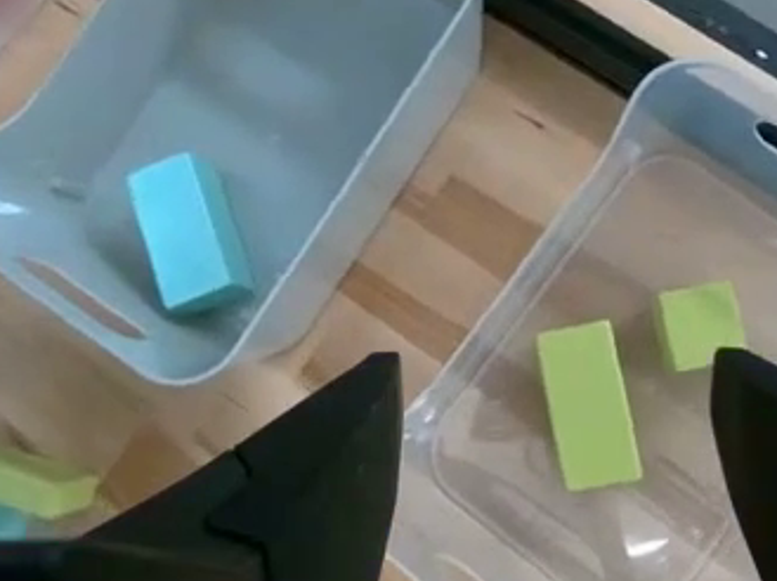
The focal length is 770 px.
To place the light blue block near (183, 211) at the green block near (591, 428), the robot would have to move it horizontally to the right in the image.
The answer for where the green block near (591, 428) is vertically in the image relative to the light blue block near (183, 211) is down.
